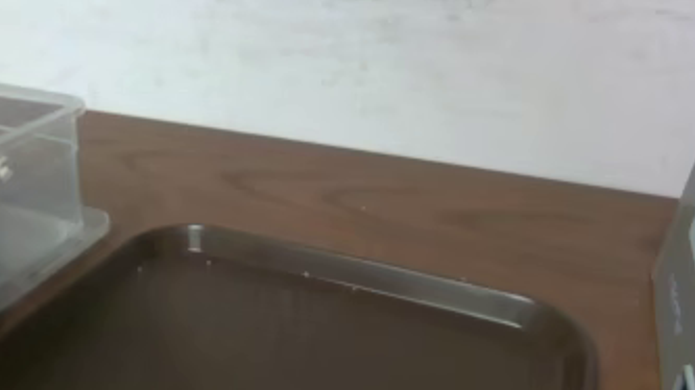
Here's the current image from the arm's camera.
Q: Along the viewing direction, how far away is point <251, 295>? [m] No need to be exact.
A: About 0.42m.
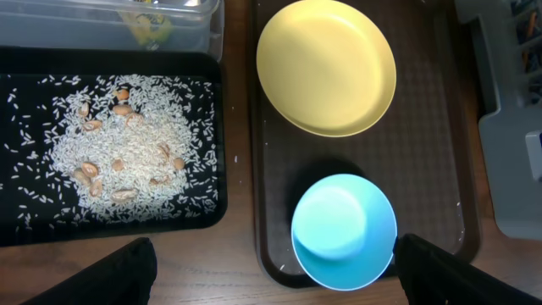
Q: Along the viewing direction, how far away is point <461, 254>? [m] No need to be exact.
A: About 0.36m.
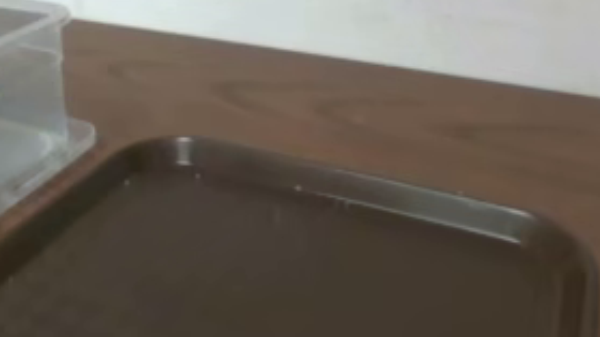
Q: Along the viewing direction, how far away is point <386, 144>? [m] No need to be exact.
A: About 0.51m.
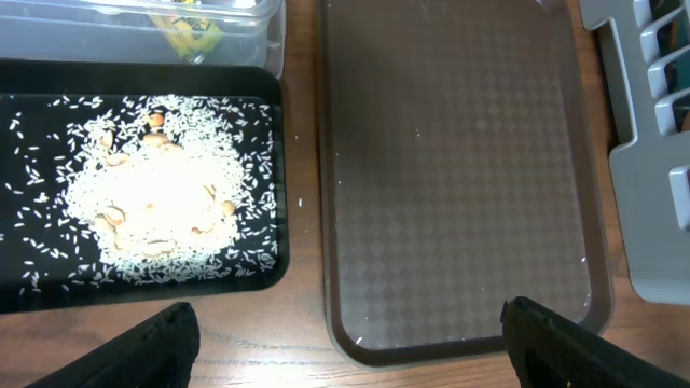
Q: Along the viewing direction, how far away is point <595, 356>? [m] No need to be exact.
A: About 0.06m.
